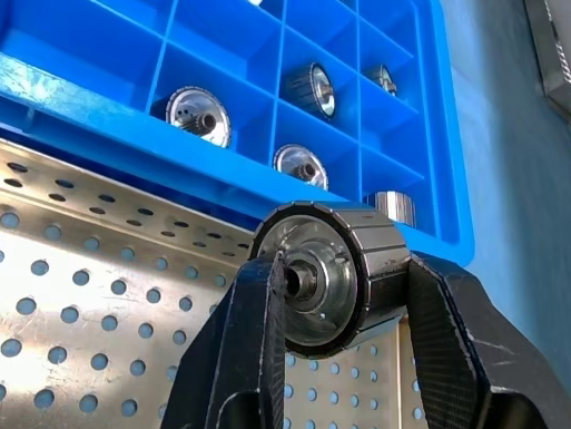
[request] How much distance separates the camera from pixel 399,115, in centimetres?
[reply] 28.7 centimetres
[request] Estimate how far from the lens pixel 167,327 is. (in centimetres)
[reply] 18.0 centimetres
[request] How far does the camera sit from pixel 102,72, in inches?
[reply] 7.7 inches
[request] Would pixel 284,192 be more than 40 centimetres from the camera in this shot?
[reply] No
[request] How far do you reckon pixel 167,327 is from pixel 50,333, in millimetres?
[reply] 43 millimetres
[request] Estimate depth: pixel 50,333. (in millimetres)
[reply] 157 millimetres
